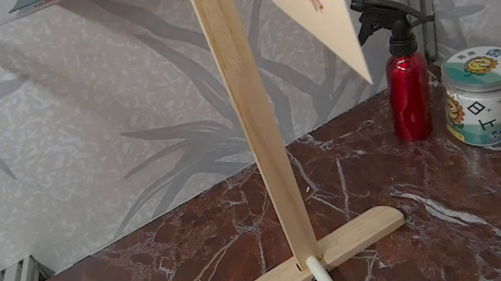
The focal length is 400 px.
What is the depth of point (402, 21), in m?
0.46
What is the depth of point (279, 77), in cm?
64.3
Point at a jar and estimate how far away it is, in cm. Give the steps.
Position in the image: (481, 72)
Endpoints: (482, 47), (482, 145)
Size in pixels = 145 - 47 = 98 px
Real size ≈ 11.1 cm
Depth = focal length · real size / size in pixels = 400 · 11.1 / 98 = 45.3 cm
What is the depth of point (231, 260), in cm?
48.4
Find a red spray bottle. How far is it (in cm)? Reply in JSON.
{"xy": [383, 13], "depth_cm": 46.8}
